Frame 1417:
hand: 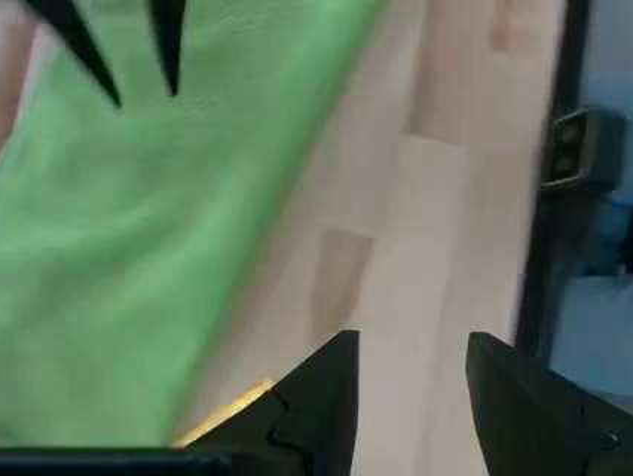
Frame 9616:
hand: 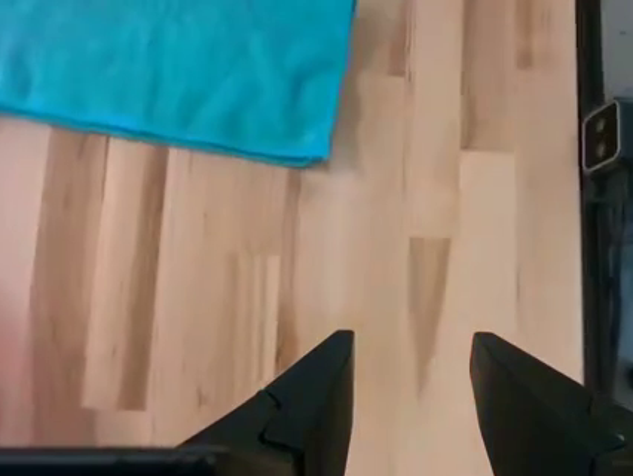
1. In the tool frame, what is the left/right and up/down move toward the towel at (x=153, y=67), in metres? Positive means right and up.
[-0.182, 0.077]
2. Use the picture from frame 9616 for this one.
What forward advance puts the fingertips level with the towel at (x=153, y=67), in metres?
0.296
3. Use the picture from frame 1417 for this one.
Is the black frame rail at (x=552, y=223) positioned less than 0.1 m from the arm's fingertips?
No.
